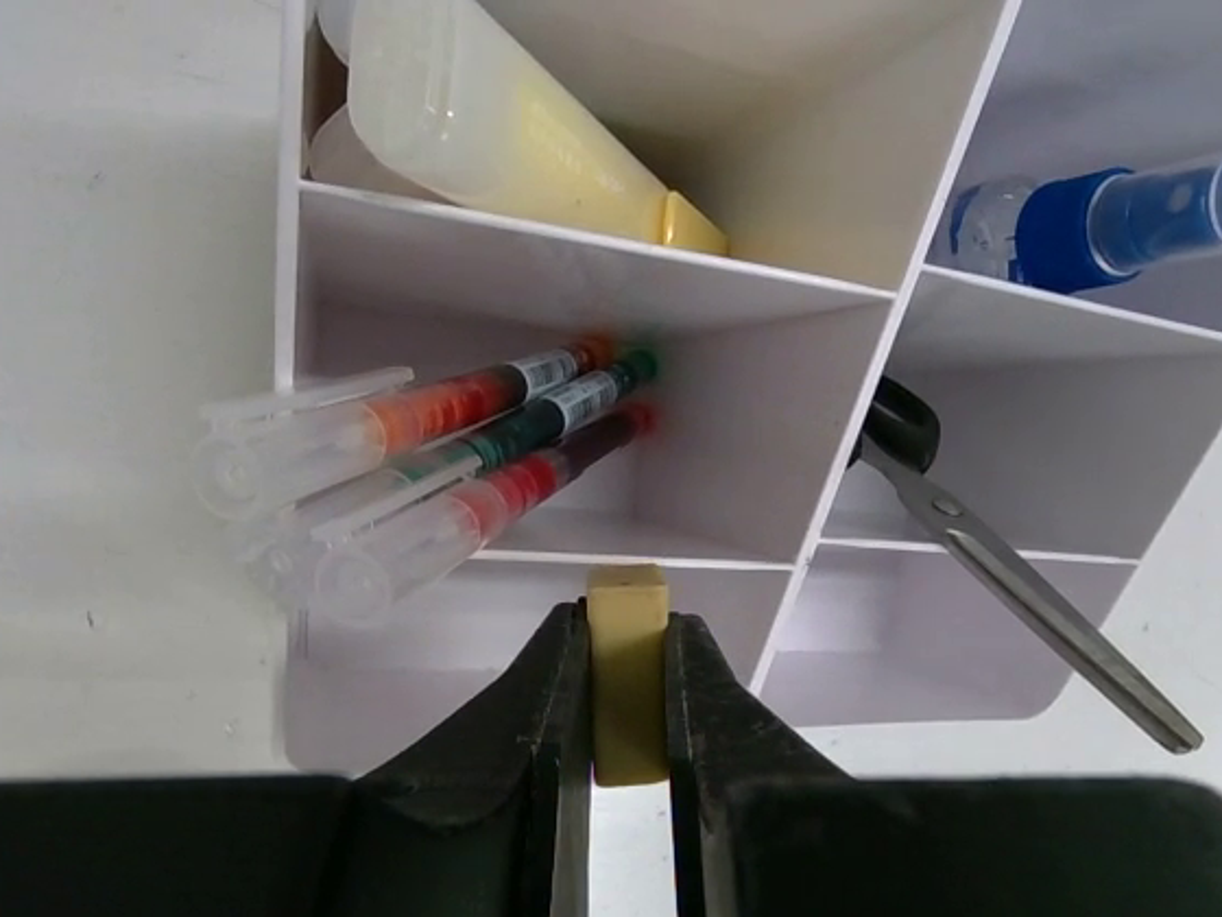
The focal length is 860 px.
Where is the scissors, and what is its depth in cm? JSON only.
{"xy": [900, 435], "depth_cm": 21.9}
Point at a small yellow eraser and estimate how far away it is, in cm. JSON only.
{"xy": [629, 599], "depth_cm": 13.1}
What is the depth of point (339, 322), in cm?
21.0
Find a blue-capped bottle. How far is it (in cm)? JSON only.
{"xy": [1074, 234], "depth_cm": 16.4}
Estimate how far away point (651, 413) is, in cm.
24.0
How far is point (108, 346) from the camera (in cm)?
19.7
